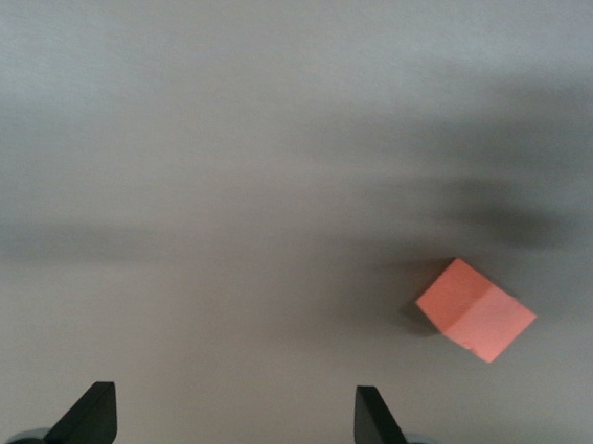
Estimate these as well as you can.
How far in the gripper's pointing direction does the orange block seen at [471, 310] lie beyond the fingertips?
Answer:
0.184 meters
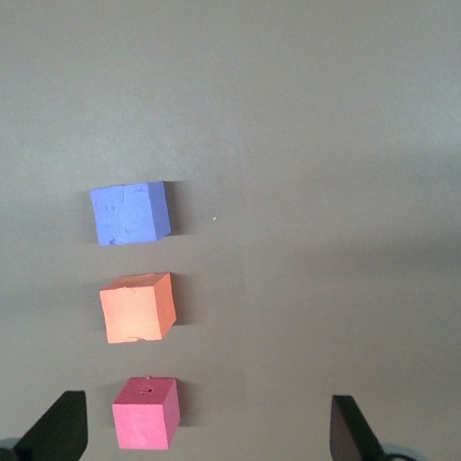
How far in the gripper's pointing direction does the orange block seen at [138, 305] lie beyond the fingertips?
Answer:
0.274 meters
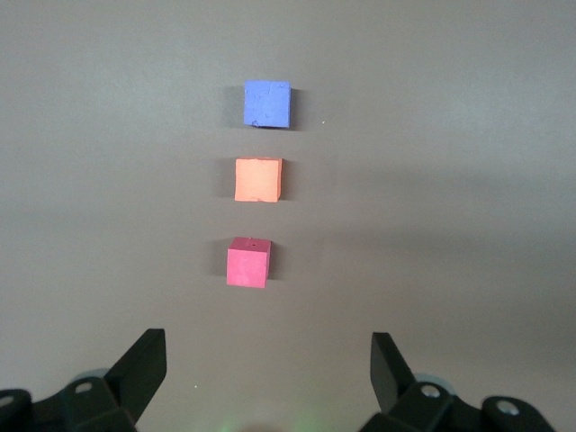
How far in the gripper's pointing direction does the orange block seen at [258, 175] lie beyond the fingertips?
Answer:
0.343 meters
